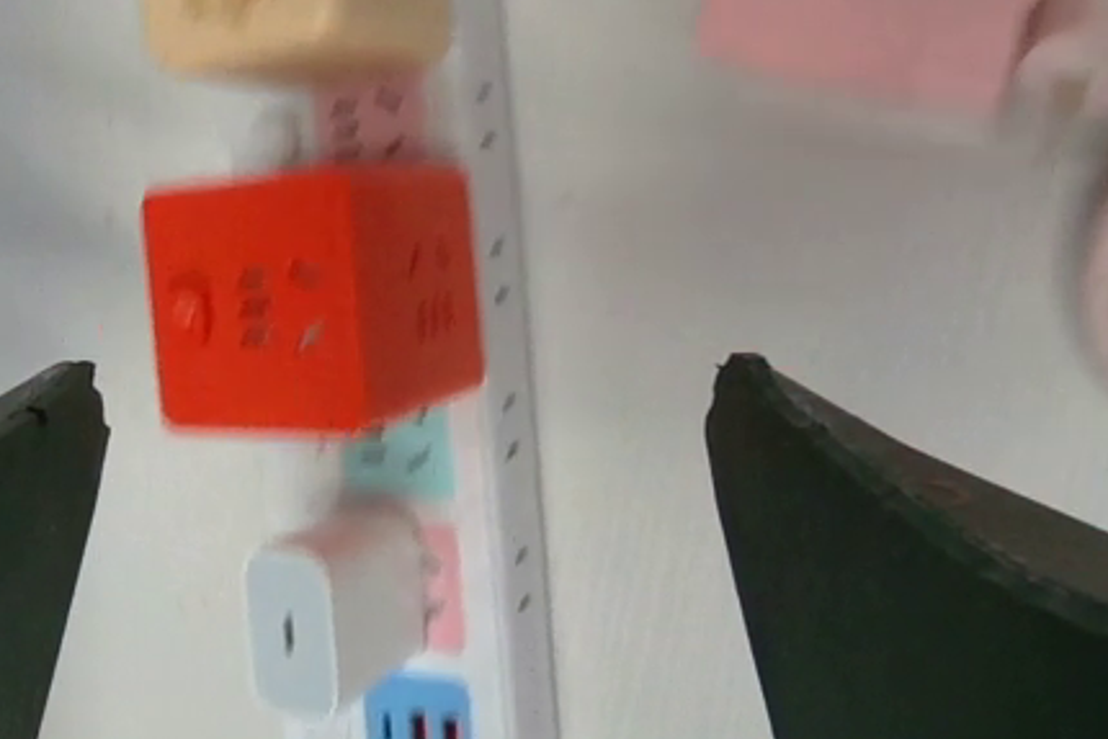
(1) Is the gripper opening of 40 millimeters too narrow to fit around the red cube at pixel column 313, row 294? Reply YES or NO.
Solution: YES
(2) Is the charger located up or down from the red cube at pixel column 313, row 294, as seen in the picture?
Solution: Down
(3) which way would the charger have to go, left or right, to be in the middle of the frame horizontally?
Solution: Right
